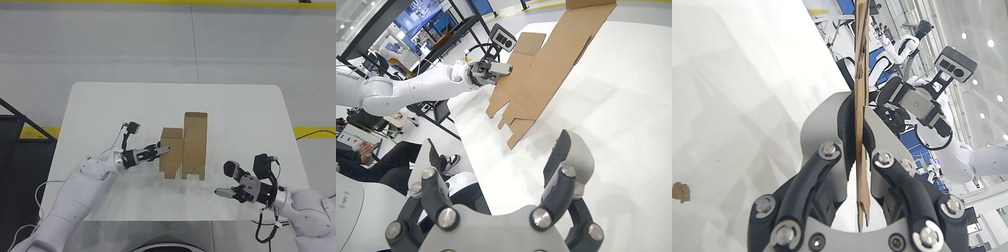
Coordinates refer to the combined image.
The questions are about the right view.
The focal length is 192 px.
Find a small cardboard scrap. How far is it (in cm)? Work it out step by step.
Location: (681, 192)
Edge pixels: (680, 182), (680, 202)
Size in the image = 202 - 182 = 20 px
Real size ≈ 1.3 cm
Distance from the camera = focal length × real size / size in the image = 192 × 1.3 / 20 = 12.5 cm
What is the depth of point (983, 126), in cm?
614.9
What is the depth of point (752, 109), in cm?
20.9
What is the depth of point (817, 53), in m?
0.52
